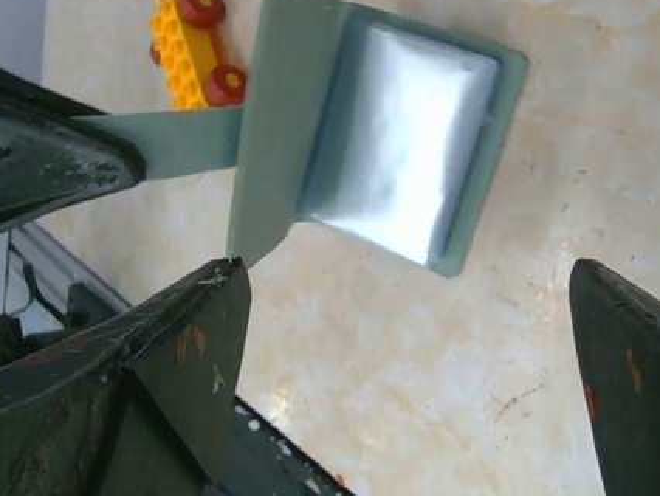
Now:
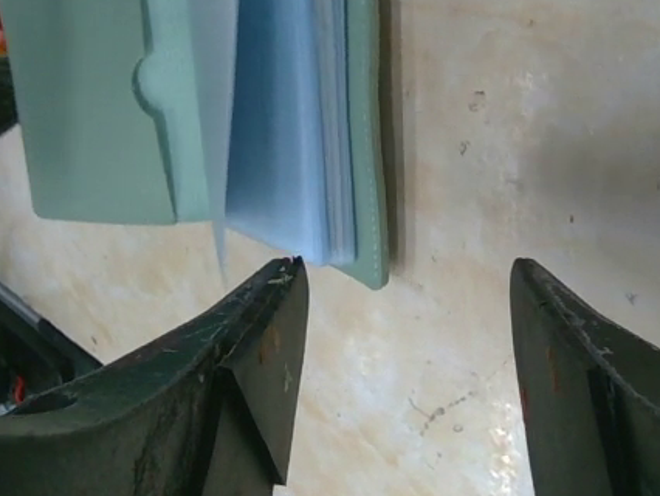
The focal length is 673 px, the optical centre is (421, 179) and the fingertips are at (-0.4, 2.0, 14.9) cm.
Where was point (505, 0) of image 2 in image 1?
[607, 117]
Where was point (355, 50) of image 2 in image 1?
[494, 136]
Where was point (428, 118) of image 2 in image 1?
[543, 186]
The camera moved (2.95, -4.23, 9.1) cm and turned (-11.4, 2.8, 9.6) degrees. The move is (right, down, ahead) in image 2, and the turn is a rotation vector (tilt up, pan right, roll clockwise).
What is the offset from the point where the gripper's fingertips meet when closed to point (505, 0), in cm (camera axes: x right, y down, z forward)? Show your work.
In image 1: (607, 117)
Lens distortion: small
Without the rotation = (607, 117) rotated by (11.4, -2.8, -9.6) degrees = (555, -49)
Shift in x = 555 - 505 = 50 px
Pixels from centre = 555 - 421 = 134 px
Depth = (focal length * move right - pixels from centre * move ahead) / shift = (673 * 2.95 - 134 * 9.1) / 50 = (1985.35 - 1219.4) / 50 = 765.95 / 50 = 15.3 cm
Right of the camera = (x - centre x) * depth / focal length = (505 - 421) * 15.3 / 673 = 1.9 cm
Down from the camera = (y - centre y) * depth / focal length = (0 - 179) * 15.3 / 673 = -4.1 cm
From the fingertips = (right, down, depth) - fingertips = (1.9, -4.1, 15.3) - (-0.4, 2.0, 14.9) = (2.3, -6.1, 0.4) cm
Is that point where the fingertips would close? no
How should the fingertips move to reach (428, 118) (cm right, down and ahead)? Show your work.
In image 1: (543, 186)
Lens distortion: small
Without the rotation = (543, 186) rotated by (11.4, -2.8, -9.6) degrees = (500, 33)
Shift in y = 33 - 118 = -85 px
Pixels from centre = 33 - 179 = -146 px
Depth = (focal length * move down - pixels from centre * move ahead) / shift = (673 * (-4.23) - (-146) * 9.1) / (-85) = (-2846.79 - (-1328.6)) / (-85) = -1518.19 / (-85) = 17.9 cm
Right of the camera = (x - centre x) * depth / focal length = (428 - 421) * 17.9 / 673 = 0.2 cm
Down from the camera = (y - centre y) * depth / focal length = (118 - 179) * 17.9 / 673 = -1.6 cm
From the fingertips = (right, down, depth) - fingertips = (0.2, -1.6, 17.9) - (-0.4, 2.0, 14.9) = (0.6, -3.6, 3.0) cm
Is that point where the fingertips would close? no
